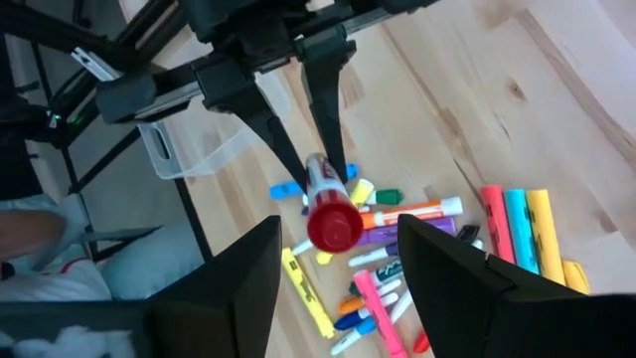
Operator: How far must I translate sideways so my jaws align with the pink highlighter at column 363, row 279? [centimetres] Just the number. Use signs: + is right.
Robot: 3.9
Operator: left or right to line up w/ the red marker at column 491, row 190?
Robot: right
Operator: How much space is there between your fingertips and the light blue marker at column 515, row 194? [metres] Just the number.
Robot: 0.265
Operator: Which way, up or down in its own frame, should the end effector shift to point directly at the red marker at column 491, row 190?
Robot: down
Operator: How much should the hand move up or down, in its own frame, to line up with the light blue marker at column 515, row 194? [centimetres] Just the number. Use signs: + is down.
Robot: 6.7
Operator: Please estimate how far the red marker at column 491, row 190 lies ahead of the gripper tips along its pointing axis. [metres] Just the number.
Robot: 0.194
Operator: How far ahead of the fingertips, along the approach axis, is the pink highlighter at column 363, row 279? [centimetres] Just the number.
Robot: 19.4
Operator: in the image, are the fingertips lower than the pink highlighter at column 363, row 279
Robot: no
